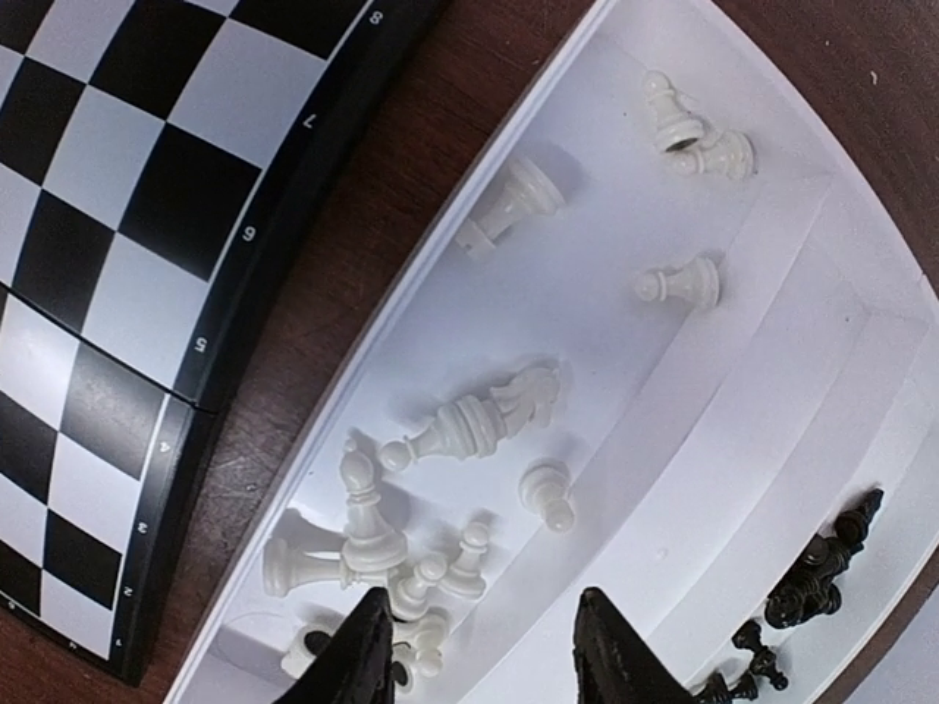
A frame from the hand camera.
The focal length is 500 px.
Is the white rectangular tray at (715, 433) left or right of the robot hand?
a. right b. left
a.
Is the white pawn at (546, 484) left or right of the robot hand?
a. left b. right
b.
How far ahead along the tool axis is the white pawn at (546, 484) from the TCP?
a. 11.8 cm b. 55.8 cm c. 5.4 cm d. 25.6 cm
c.
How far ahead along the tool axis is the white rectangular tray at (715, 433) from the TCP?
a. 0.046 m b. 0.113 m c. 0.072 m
c.
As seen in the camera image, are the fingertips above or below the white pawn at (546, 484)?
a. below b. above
a.
